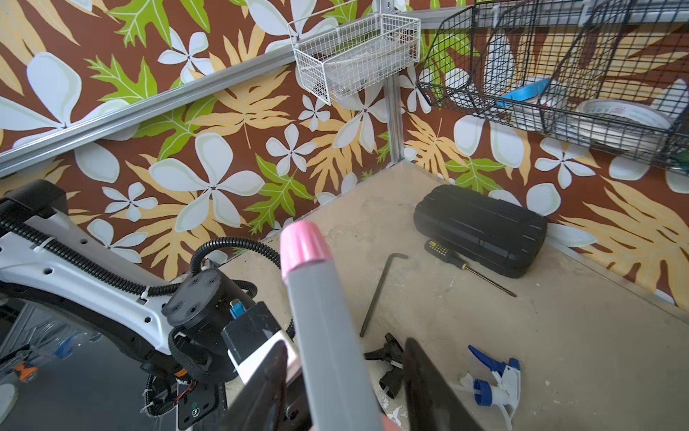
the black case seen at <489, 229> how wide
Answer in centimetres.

Around 14.1 centimetres across.

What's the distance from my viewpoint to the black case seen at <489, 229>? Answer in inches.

Roughly 19.5 inches from the viewpoint.

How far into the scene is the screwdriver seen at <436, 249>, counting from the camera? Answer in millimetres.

Estimated at 550 millimetres.

